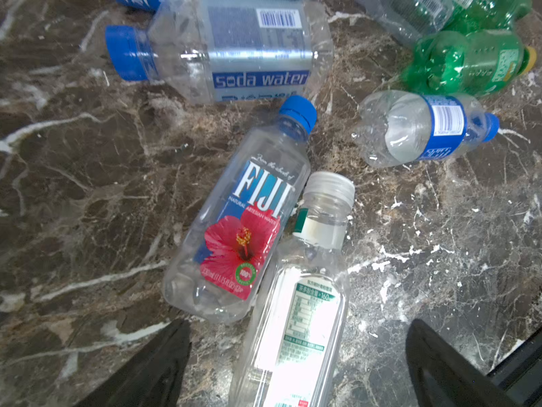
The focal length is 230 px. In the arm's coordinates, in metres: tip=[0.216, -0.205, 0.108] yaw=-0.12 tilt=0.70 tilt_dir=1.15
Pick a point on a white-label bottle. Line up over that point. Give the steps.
White-label bottle: pixel (302, 309)
Going straight down, the gripper lands at: (276, 308)
Error right in the image ≈ 0.015 m
Error up in the image ≈ -0.001 m
Image right, in the arm's axes = (cos(yaw), sin(yaw)) = (cos(-0.12), sin(-0.12)) = (0.993, -0.120)
Image up, in the arm's axes = (-sin(yaw), cos(yaw)) = (0.120, 0.993)
Move = error right × image right + error up × image up = 0.015 × (0.993, -0.120) + (-0.001) × (0.120, 0.993) = (0.015, -0.003) m
Target = tip + move = (0.216, -0.205) + (0.015, -0.003) = (0.231, -0.208) m
Distance to move = √(0.015² + (-0.003)²) = 0.015 m
Lined up to begin with (within 0.02 m)? 0.015 < 0.02, so yes
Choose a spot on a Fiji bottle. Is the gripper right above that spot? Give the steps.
Fiji bottle: pixel (243, 226)
Going straight down, the gripper lands at: (276, 308)
Error right in the image ≈ -0.022 m
Error up in the image ≈ 0.046 m
Image right, in the arm's axes = (cos(yaw), sin(yaw)) = (cos(-0.12), sin(-0.12)) = (0.993, -0.120)
Image up, in the arm's axes = (-sin(yaw), cos(yaw)) = (0.120, 0.993)
Move = error right × image right + error up × image up = -0.022 × (0.993, -0.120) + 0.046 × (0.120, 0.993) = (-0.016, 0.048) m
Target = tip + move = (0.216, -0.205) + (-0.016, 0.048) = (0.200, -0.157) m
Distance to move = √((-0.016)² + 0.048²) = 0.051 m
Lined up (within 0.02 m)? 0.051 ≥ 0.02, so no
